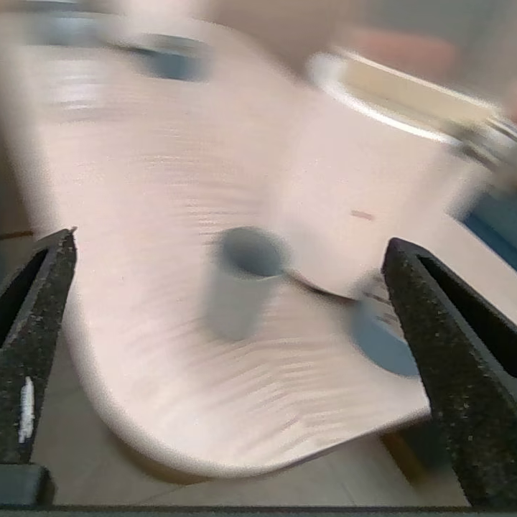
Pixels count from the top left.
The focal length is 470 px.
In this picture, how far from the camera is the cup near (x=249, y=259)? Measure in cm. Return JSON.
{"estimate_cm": 49}
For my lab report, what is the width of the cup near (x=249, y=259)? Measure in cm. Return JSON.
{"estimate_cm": 6}
